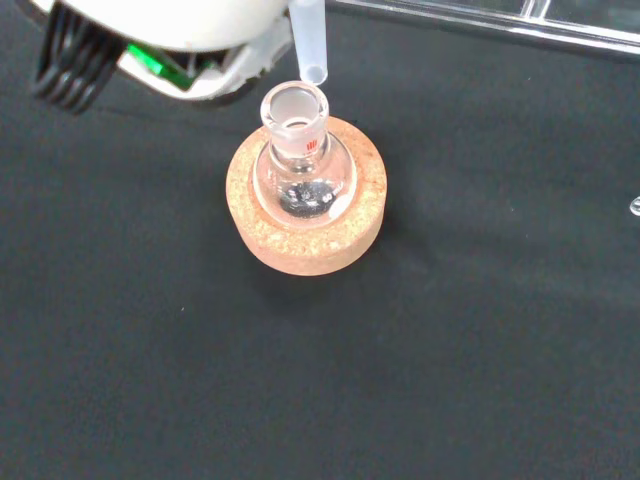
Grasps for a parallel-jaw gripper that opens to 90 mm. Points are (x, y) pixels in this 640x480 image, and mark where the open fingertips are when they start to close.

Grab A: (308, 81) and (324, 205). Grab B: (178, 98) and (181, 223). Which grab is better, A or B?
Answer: A

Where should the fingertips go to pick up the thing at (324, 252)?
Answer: [[234, 129], [365, 130]]

